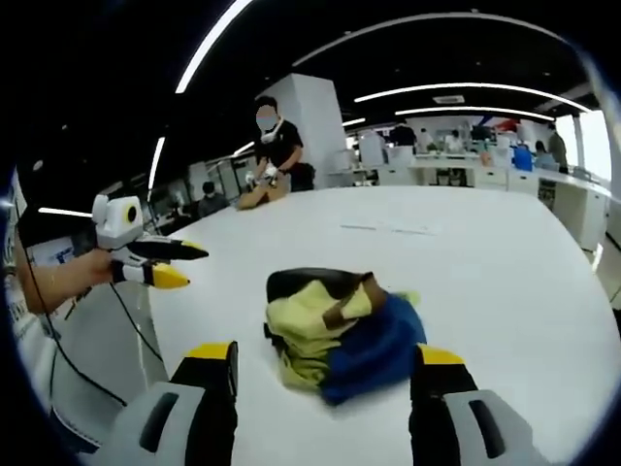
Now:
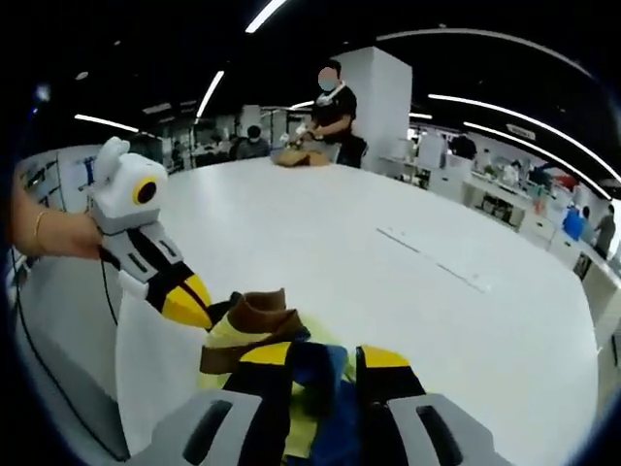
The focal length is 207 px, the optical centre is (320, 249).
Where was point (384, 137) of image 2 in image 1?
[326, 154]
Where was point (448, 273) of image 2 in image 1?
[404, 232]
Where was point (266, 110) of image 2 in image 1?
[211, 164]
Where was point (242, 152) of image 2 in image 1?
[203, 210]
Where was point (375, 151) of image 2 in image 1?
[322, 170]
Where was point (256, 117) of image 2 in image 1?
[204, 174]
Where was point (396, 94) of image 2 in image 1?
[325, 111]
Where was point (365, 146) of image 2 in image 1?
[312, 168]
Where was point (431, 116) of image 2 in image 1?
[364, 119]
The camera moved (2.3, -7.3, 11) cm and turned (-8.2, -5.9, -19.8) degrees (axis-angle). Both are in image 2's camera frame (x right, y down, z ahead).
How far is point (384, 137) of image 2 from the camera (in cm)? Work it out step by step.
Match in image 1: (326, 154)
Lens distortion: too large to triangulate
Estimated depth ≈ 244.2 cm
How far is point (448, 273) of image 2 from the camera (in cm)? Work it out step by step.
Match in image 1: (404, 232)
Lens distortion: too large to triangulate
Estimated depth ≈ 34.7 cm
